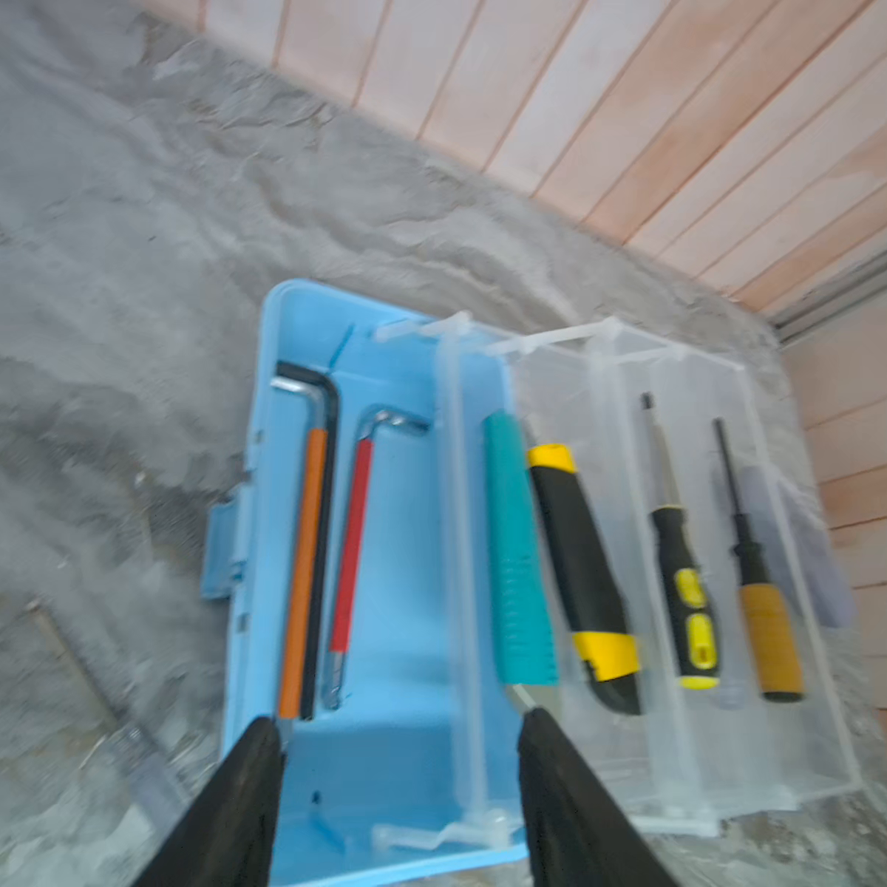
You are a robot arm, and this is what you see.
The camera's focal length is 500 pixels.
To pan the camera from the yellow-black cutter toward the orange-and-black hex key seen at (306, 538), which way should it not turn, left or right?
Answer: right
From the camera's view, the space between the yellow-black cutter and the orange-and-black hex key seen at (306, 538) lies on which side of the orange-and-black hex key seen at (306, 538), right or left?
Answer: right
